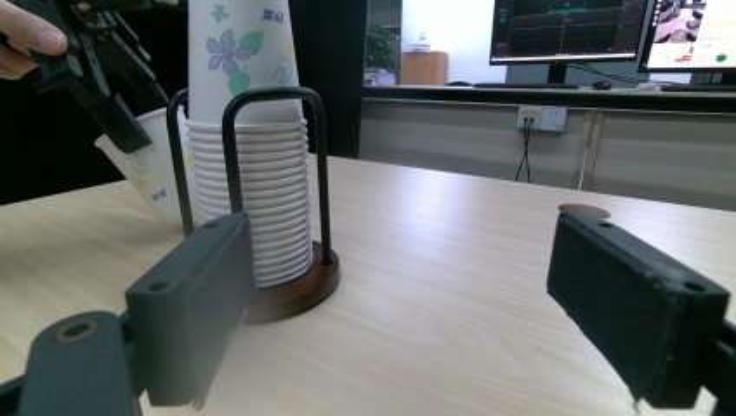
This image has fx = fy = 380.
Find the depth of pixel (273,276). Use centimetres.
23.1cm.
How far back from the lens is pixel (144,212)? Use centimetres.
39.8cm.
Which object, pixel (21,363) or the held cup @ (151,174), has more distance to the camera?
The held cup @ (151,174).
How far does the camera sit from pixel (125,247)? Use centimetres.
31.5cm.
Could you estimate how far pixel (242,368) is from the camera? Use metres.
0.184m.
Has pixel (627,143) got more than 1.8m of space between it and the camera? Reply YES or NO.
NO.
